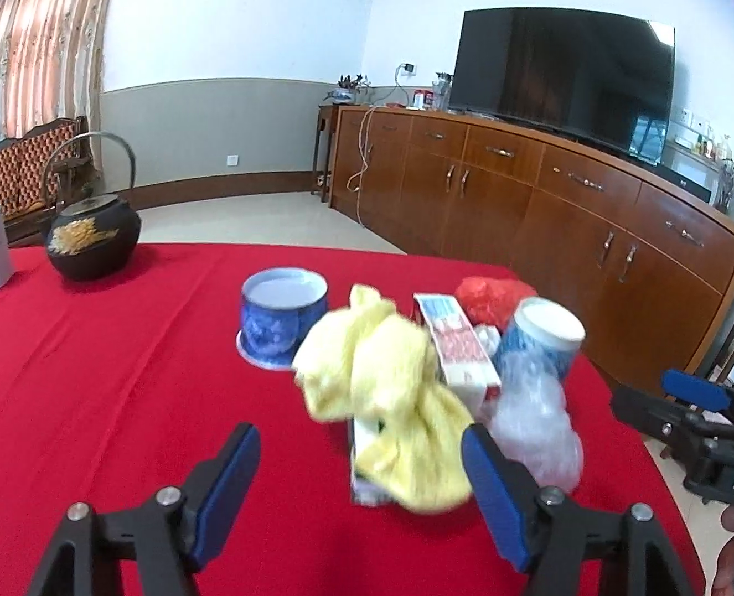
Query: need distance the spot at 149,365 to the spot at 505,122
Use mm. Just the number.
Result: 1712
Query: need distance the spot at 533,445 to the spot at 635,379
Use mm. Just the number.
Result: 1048
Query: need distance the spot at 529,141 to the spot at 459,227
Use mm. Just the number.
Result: 503
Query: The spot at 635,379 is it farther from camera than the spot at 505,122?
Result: No
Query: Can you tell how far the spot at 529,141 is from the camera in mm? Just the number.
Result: 1051
